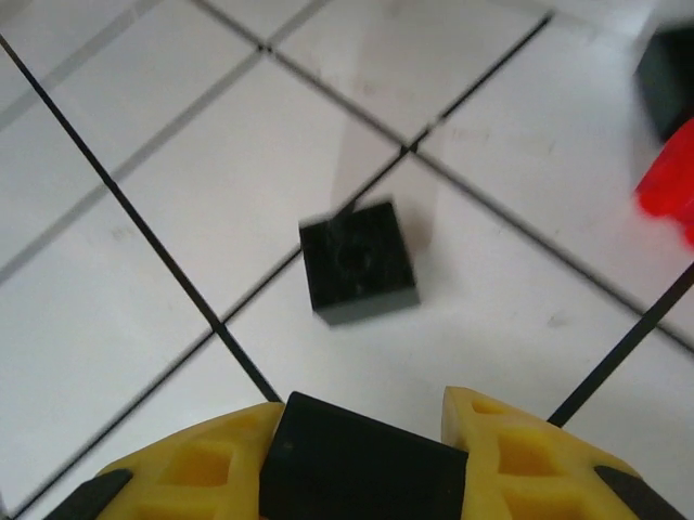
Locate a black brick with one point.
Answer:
[362, 464]

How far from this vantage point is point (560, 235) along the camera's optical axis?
0.463 feet

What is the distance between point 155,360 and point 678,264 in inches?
7.03

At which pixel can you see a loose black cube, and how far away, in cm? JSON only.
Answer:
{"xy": [359, 263], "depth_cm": 13.1}

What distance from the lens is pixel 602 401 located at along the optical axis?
120 millimetres

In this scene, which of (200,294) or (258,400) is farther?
(200,294)

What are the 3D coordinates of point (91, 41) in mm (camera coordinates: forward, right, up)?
(253, -152, 133)

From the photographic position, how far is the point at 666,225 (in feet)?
0.439

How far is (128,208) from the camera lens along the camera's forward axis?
0.635 ft

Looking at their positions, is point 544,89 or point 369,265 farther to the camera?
point 544,89

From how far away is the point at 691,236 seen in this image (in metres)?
0.124

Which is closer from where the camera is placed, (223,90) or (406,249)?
(406,249)

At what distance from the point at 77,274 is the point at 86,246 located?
1.4cm

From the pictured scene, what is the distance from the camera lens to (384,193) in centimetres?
16.4

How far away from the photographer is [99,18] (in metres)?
0.261

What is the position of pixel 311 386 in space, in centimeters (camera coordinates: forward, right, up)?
(14.1, -1.2, -4.0)

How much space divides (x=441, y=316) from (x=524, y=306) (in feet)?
0.085

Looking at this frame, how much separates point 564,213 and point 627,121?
0.142 ft

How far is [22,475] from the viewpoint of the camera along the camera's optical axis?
154 millimetres
